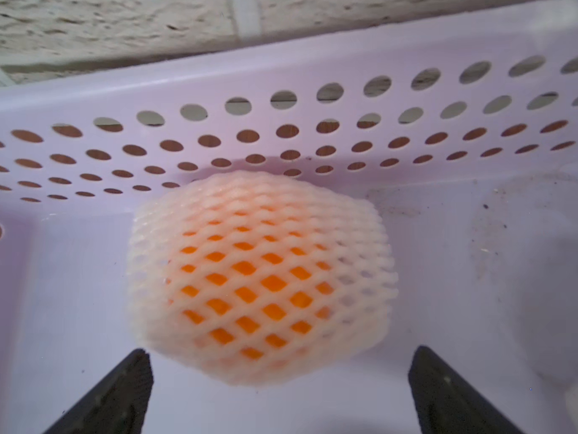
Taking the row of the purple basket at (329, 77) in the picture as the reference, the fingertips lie below it.
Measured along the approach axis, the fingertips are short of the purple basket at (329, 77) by 4 centimeters.
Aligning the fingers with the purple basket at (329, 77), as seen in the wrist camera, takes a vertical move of 8 centimeters up.
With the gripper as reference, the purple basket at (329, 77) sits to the right.
